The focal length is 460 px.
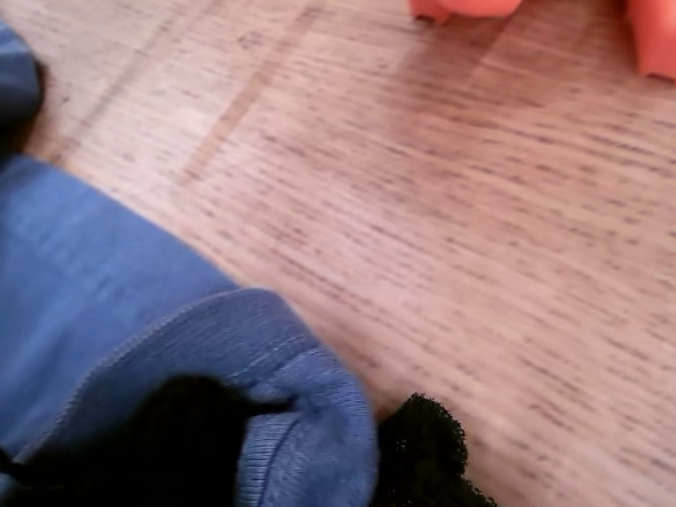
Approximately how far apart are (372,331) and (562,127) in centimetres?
6.1

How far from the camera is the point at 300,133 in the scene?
125 mm

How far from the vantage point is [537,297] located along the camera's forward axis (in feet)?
0.296

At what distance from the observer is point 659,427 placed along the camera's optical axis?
0.250 ft

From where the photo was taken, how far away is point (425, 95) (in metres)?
0.117

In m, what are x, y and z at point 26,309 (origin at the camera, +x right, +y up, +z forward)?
(-0.081, -0.015, 0.125)

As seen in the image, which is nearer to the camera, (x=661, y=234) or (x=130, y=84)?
(x=661, y=234)

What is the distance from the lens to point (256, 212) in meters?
0.120

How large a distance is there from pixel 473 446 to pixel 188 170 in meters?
0.101

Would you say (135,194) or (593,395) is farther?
(135,194)

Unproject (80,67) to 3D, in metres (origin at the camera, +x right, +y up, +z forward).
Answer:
(-0.090, 0.065, 0.168)

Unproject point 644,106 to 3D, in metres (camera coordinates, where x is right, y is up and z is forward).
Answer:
(0.066, 0.032, 0.097)

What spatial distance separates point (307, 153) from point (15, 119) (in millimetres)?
110

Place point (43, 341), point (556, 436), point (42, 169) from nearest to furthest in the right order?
point (556, 436)
point (43, 341)
point (42, 169)

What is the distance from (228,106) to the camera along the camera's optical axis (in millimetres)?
138

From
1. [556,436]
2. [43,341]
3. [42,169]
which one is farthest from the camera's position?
[42,169]

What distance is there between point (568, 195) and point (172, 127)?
0.111 meters

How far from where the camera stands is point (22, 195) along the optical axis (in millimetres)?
144

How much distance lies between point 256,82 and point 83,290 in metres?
0.074

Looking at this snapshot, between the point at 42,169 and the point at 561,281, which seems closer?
the point at 561,281

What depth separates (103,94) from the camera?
0.158 meters

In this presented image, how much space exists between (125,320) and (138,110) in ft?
0.236

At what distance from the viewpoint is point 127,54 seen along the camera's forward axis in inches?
6.40
